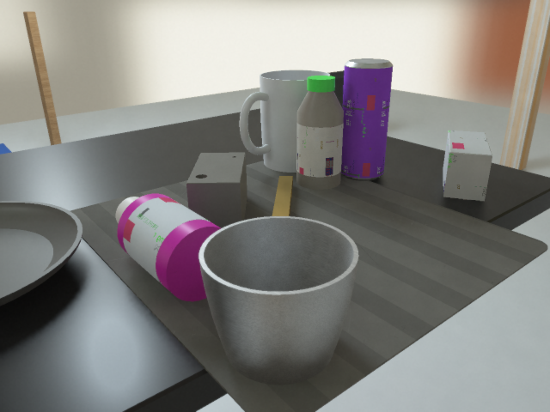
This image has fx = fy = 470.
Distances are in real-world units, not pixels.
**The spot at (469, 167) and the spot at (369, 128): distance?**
11.3 cm

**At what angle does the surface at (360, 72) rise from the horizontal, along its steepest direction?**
89 degrees

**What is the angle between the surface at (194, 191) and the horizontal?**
90 degrees

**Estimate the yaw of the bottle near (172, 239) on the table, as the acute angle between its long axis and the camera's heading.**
40 degrees

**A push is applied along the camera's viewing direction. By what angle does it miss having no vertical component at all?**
24 degrees

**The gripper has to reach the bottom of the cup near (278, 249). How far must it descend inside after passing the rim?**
6.6 cm

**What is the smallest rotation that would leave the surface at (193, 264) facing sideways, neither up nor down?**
0 degrees

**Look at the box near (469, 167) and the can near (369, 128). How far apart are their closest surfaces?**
6.8 cm

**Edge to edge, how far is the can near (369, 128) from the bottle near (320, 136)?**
0.6 cm

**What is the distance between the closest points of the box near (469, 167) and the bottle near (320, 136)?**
11.4 cm

